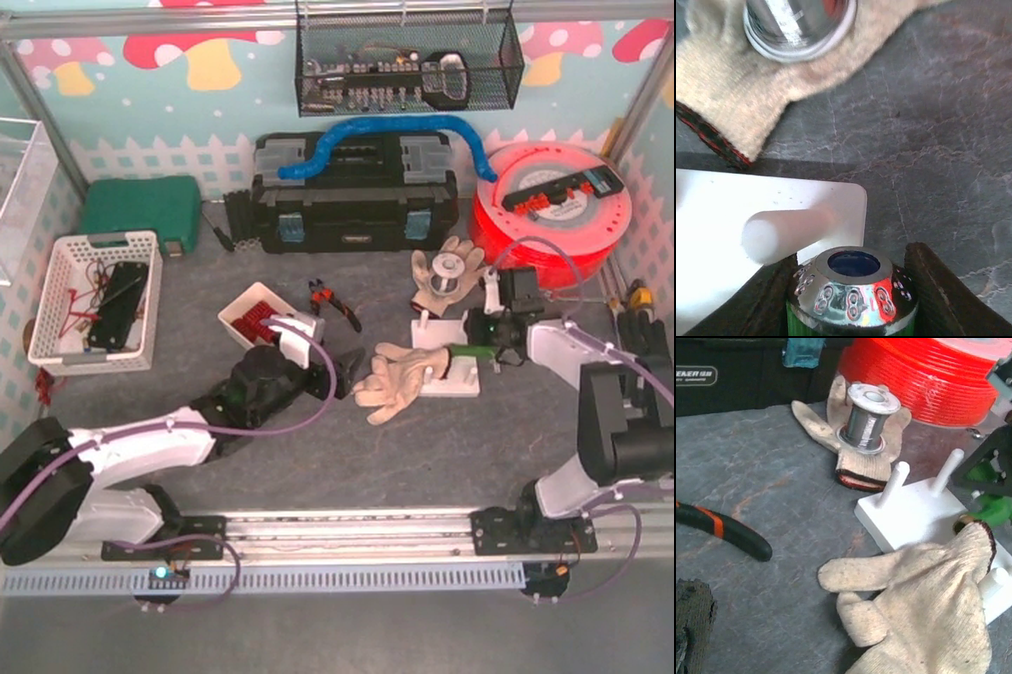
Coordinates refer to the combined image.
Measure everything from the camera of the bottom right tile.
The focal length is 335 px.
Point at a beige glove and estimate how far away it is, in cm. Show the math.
Position in the image: (925, 607)
Edges: (836, 608), (983, 608)
Apparent size = 983 - 836 = 147 px
True size ≈ 11.0 cm
Depth = focal length * true size / apparent size = 335 * 11.0 / 147 = 25.1 cm
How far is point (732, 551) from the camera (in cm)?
27.3
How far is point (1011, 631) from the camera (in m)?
0.299
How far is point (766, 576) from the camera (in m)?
0.267
